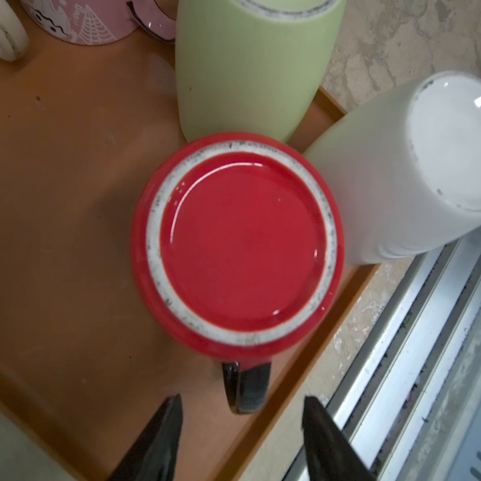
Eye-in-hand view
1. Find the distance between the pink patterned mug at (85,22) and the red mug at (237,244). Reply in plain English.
Somewhere around 17.4 centimetres.
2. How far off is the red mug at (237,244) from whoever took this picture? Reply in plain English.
Maybe 9.8 centimetres.
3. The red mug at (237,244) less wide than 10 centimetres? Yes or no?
yes
